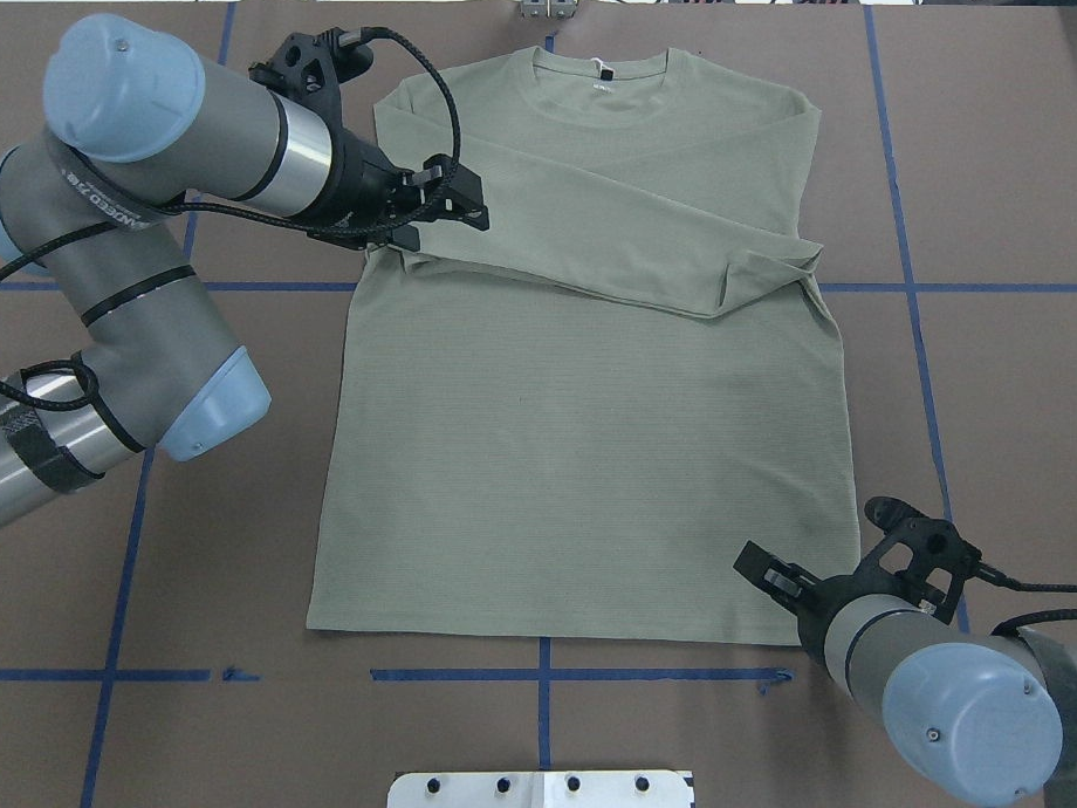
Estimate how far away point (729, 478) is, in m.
0.820
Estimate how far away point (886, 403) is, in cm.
85.6
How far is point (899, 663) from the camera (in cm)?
45.9
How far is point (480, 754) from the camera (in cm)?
73.2
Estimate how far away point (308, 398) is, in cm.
85.3
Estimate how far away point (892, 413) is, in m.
0.853
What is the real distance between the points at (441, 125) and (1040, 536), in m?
0.782
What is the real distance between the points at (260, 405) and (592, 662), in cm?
39.8
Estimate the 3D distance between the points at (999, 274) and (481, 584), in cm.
65.2
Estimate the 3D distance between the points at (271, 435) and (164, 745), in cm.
29.5
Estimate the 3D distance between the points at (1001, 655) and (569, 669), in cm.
40.7
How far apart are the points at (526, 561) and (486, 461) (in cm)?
10.7
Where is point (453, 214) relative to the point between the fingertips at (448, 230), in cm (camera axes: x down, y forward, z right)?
0.1, -6.9, 1.4
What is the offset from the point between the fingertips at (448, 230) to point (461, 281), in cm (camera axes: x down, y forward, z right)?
2.3, 17.5, -1.1
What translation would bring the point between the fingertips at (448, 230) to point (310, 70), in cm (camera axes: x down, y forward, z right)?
-8.6, -14.0, -7.7
